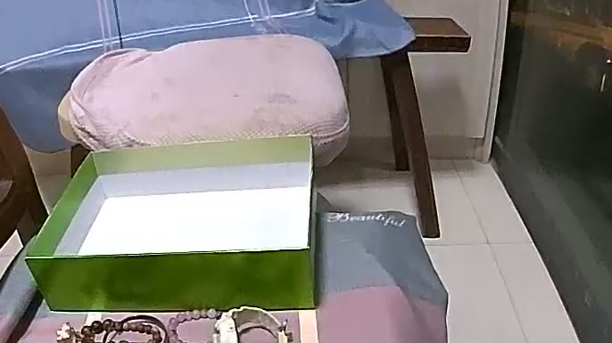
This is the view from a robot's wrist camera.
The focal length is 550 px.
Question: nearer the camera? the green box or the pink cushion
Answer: green box

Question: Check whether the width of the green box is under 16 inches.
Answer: Yes.

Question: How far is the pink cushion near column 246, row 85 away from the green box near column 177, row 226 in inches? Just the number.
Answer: 9.4

